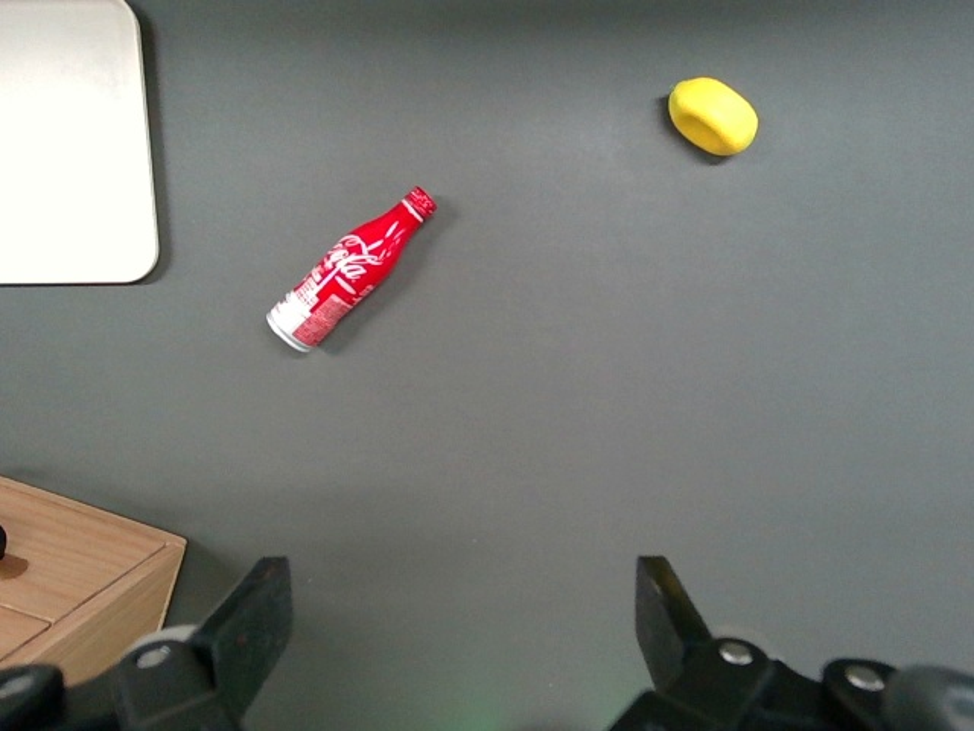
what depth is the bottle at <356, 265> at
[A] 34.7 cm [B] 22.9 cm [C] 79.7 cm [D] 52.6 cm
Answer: D
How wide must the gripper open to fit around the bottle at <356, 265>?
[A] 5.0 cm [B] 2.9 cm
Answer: A
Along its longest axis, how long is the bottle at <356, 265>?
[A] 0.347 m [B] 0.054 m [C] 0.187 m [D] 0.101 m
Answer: C
